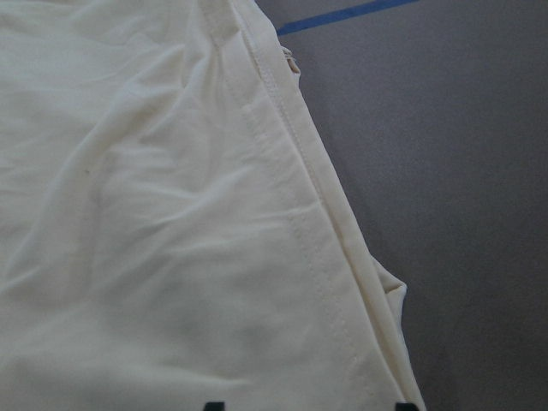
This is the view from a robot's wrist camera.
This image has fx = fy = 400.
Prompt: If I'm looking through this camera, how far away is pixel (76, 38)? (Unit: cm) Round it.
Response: 29

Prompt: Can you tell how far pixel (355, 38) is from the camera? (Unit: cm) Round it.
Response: 26

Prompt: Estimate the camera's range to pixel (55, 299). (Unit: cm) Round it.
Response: 20

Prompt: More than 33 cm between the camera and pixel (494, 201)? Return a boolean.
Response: false

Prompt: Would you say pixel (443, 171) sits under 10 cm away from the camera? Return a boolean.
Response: false

